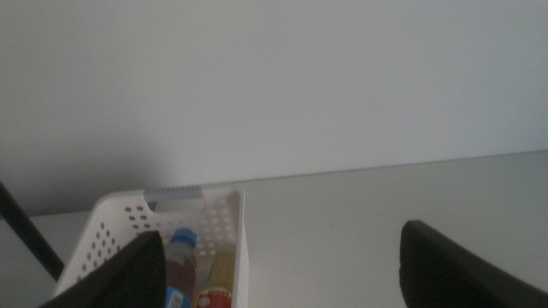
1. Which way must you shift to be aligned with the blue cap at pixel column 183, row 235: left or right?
left
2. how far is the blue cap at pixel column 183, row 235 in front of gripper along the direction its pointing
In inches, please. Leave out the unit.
12.9
